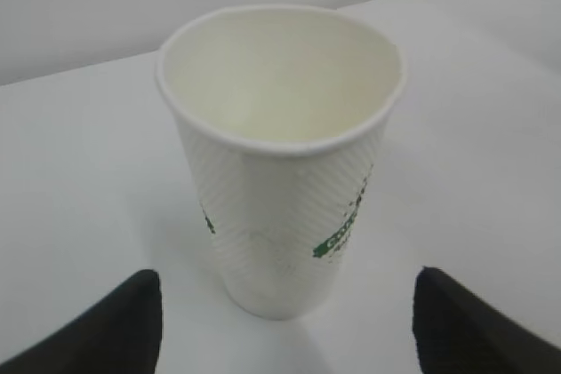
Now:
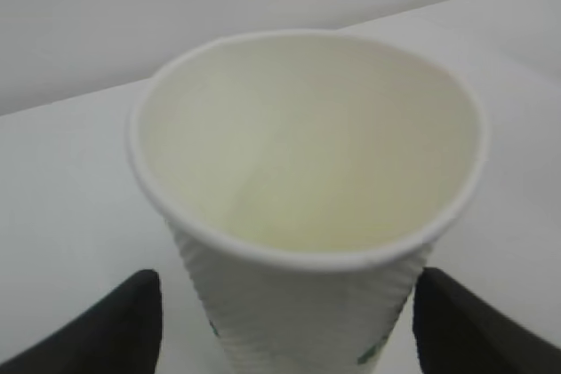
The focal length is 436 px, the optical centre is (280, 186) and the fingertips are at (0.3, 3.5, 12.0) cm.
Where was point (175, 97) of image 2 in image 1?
[189, 48]
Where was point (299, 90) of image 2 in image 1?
[280, 47]
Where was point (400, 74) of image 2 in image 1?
[352, 35]
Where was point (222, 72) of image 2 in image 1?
[224, 32]
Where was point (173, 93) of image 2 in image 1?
[188, 45]
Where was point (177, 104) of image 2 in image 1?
[190, 53]
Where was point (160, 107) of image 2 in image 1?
[178, 54]
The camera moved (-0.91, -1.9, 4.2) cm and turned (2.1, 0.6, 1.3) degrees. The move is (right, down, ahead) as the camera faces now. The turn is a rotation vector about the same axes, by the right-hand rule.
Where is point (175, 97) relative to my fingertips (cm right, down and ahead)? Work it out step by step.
Same point in image 1: (189, 48)
Lens distortion: small
Without the rotation = (189, 48) rotated by (-2.1, -0.6, -1.3) degrees = (182, 67)
Disparity in y = 67 - 97 = -30 px
Pixels from centre = 67 - 186 = -119 px
Depth = (focal length * move down - pixels from centre * move ahead) / disparity = (436 * (-1.9) - (-119) * 4.2) / (-30) = (-828.4 - (-499.8)) / (-30) = -328.6 / (-30) = 11.0 cm
Right of the camera = (x - centre x) * depth / focal length = (175 - 280) * 11.0 / 436 = -2.6 cm
Down from the camera = (y - centre y) * depth / focal length = (97 - 186) * 11.0 / 436 = -2.2 cm
From the fingertips = (right, down, depth) - fingertips = (-2.6, -2.2, 11.0) - (0.3, 3.5, 12.0) = (-2.9, -5.7, -1.0) cm
Would the fingertips close on that exact spot? no
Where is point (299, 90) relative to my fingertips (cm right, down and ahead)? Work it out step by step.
Same point in image 1: (280, 47)
Lens distortion: small
Without the rotation = (280, 47) rotated by (-2.1, -0.6, -1.3) degrees = (273, 64)
Disparity in x = 273 - 299 = -26 px
Pixels from centre = 273 - 280 = -7 px
Depth = (focal length * move right - pixels from centre * move ahead) / disparity = (436 * (-0.91) - (-7) * 4.2) / (-26) = (-396.76 - (-29.4)) / (-26) = -367.36 / (-26) = 14.1 cm
Right of the camera = (x - centre x) * depth / focal length = (299 - 280) * 14.1 / 436 = 0.6 cm
Down from the camera = (y - centre y) * depth / focal length = (90 - 186) * 14.1 / 436 = -3.1 cm
From the fingertips = (right, down, depth) - fingertips = (0.6, -3.1, 14.1) - (0.3, 3.5, 12.0) = (0.3, -6.6, 2.1) cm
Would the fingertips close on that exact spot? no
